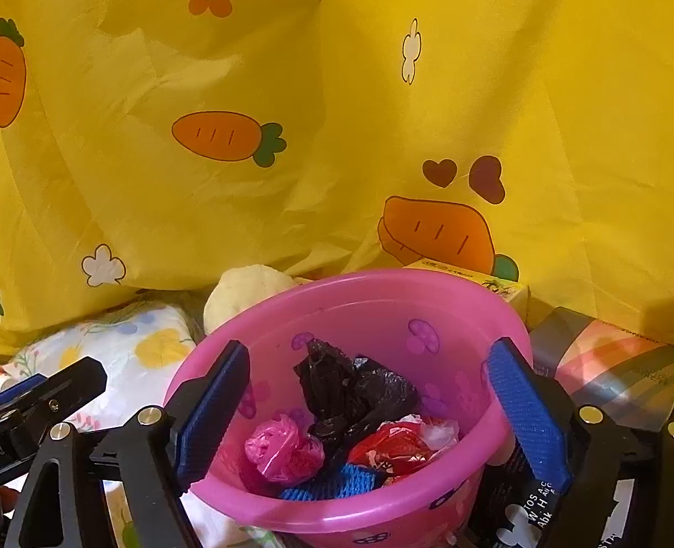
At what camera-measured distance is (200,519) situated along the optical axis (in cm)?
18.4

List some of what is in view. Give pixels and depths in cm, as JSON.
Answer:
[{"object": "pink plastic basin", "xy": [398, 282], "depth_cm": 29.7}, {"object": "pink bag", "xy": [284, 450], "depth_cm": 23.9}, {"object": "red wrapper", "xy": [398, 450], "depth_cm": 24.4}, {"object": "black bag", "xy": [353, 394], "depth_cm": 29.2}]

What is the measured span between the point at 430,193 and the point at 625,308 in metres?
0.234

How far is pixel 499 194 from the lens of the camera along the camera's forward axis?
30.8cm

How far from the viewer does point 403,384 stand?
1.054ft

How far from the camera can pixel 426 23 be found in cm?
26.0

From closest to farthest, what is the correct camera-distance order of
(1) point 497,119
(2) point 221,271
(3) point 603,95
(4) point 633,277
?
(3) point 603,95 → (4) point 633,277 → (1) point 497,119 → (2) point 221,271

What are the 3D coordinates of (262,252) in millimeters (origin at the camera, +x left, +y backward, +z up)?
(119, -538, 33)

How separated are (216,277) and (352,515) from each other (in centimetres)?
44.0

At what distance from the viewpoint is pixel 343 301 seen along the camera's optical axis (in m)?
0.319

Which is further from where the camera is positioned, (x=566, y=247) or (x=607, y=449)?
(x=566, y=247)

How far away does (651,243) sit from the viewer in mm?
181

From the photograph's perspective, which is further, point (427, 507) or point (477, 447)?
point (427, 507)

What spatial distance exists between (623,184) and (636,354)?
13.8 cm

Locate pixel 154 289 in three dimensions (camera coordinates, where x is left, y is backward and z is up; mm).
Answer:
(270, -458, -25)

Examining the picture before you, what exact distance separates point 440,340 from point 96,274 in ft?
1.401

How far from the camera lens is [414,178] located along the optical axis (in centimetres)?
35.1

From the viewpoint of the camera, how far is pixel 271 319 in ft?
1.007
